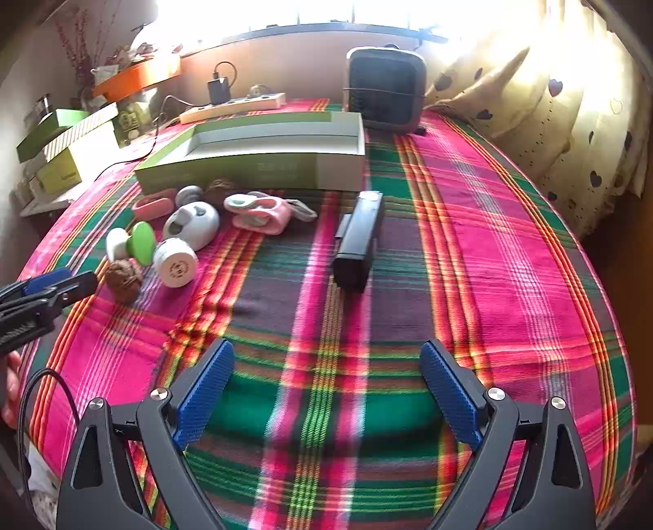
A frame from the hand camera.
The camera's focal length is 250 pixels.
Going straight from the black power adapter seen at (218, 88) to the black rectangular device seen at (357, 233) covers 55.0 centimetres.
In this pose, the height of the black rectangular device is 2.6 centimetres.
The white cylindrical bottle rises 2.7 centimetres from the table.
